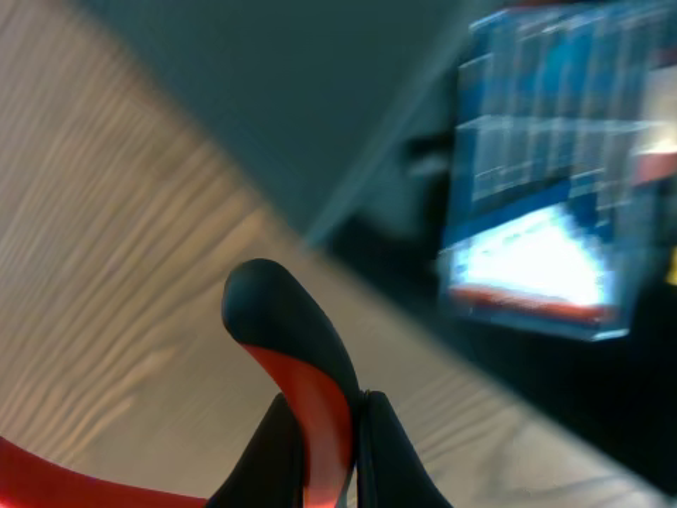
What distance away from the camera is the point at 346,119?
0.173m

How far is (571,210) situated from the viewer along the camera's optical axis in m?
0.195

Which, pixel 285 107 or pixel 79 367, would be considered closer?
pixel 285 107

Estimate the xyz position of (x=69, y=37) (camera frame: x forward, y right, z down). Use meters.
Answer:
(0.262, -0.156, -0.125)

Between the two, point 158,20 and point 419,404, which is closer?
point 158,20

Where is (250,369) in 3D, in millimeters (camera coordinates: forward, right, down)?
(307, -59, 77)

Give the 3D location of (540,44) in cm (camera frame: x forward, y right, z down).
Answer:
(19.2, 8.5, -8.8)

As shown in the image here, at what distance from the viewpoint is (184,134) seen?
10.49 inches

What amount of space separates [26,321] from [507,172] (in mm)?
349

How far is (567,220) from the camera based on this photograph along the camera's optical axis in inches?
7.72

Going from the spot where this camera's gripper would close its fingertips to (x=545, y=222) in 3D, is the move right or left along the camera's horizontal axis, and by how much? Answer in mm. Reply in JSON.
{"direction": "right", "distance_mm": 91}

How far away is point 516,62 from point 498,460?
23.2 cm

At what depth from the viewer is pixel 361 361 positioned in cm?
28.6

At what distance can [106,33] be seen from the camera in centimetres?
25.6

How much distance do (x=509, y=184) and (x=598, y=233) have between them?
42mm

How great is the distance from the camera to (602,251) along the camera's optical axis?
19.4 centimetres

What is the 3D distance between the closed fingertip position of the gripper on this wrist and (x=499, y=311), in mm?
142

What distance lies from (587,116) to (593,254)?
0.190 ft

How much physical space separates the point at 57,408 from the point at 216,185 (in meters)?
0.241

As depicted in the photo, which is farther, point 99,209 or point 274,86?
point 99,209

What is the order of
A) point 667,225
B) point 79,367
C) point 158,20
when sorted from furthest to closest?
point 79,367 → point 158,20 → point 667,225

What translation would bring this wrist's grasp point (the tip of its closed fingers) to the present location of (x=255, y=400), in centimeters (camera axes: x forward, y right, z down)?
(21.9, -5.5, 6.6)

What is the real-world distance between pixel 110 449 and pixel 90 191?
21.0 centimetres

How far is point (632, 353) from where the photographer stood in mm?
240

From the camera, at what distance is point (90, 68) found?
26.6cm

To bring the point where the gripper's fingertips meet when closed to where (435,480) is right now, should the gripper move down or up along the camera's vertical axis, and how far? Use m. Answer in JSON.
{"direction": "down", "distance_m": 0.116}

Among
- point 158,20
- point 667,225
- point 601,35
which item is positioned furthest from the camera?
point 158,20
